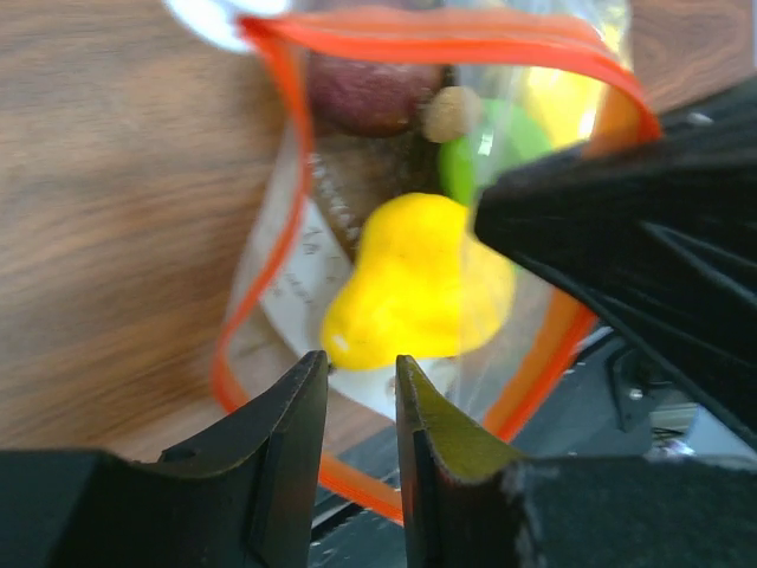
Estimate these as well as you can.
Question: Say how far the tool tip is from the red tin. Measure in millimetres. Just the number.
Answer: Not in the image.

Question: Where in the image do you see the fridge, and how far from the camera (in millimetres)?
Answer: No fridge visible.

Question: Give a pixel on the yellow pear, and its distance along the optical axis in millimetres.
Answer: (414, 290), 184 mm

